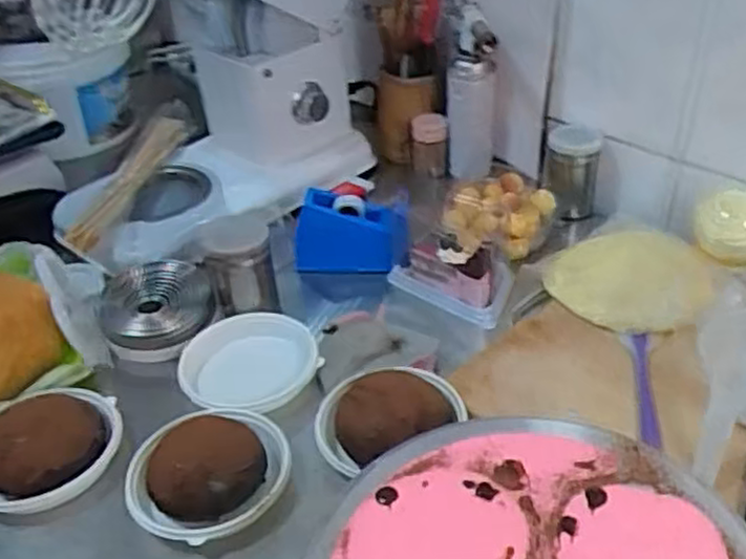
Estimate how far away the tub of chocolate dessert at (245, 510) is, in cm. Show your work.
Edge pixels: (124, 480), (289, 479)
True span ≈ 14.5 cm
Span in pixels = √((289 - 124)² + (480 - 479)²) = 165 px
Focal length ≈ 760 px
Depth = focal length × true span / span in pixels = 760 × 14.5 / 165 = 66.8 cm
